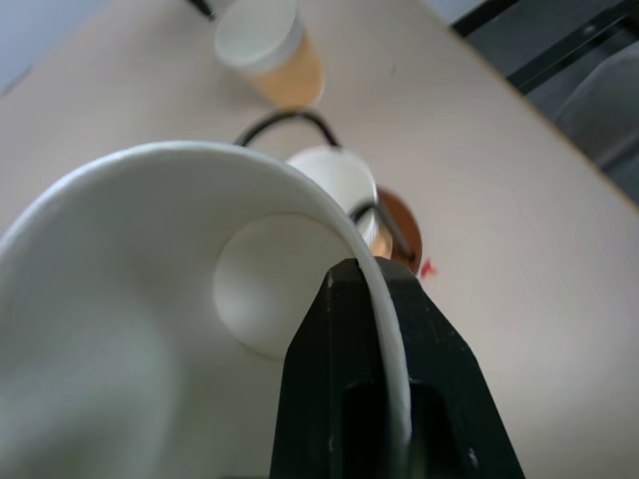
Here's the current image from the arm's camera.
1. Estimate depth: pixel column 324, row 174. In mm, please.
235 mm.
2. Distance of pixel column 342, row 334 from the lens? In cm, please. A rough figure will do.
6 cm.
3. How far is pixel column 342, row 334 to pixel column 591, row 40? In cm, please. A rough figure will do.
115 cm.
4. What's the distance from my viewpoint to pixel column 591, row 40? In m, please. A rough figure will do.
0.90 m.
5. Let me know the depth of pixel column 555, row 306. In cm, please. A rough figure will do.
25 cm.
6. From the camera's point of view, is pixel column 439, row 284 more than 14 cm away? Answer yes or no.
Yes.
